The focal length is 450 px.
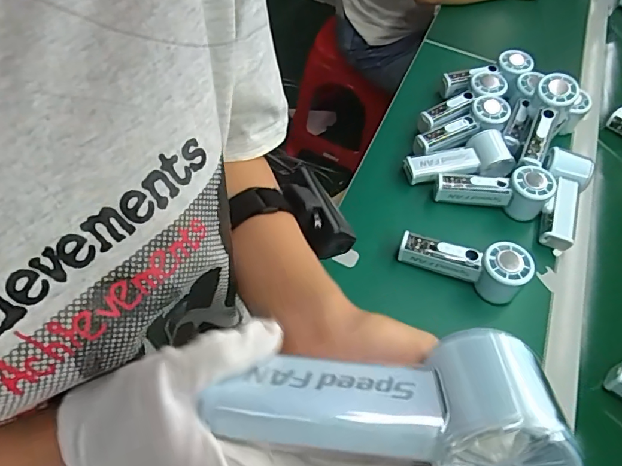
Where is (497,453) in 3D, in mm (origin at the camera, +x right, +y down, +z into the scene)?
(75, 88, 183)

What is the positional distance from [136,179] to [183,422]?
0.103 metres

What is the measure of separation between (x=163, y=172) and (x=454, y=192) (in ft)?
1.636

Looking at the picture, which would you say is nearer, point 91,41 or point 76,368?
point 91,41

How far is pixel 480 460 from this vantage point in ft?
0.618

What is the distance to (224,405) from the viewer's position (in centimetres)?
19.7

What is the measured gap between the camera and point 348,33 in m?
1.133

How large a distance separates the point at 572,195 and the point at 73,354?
2.115ft

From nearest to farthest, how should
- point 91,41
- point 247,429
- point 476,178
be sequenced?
point 91,41, point 247,429, point 476,178

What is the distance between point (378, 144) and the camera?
0.697m

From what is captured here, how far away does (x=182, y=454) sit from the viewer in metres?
0.188

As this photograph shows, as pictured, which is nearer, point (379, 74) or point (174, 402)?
point (174, 402)

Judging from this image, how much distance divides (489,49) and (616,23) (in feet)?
1.102

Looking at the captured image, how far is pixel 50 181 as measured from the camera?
0.574ft

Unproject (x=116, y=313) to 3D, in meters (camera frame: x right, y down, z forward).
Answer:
(-0.084, 0.035, 0.203)

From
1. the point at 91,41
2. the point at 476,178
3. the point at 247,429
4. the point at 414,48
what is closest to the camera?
the point at 91,41

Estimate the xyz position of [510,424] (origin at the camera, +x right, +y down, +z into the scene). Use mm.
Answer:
(80, 76, 180)

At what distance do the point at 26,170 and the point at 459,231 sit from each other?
562 millimetres

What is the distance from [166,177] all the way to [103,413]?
106 millimetres

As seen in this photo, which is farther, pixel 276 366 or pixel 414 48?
pixel 414 48

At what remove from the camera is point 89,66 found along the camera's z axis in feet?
0.584

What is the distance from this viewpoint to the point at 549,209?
62.4cm

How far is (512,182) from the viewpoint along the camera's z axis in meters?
0.601
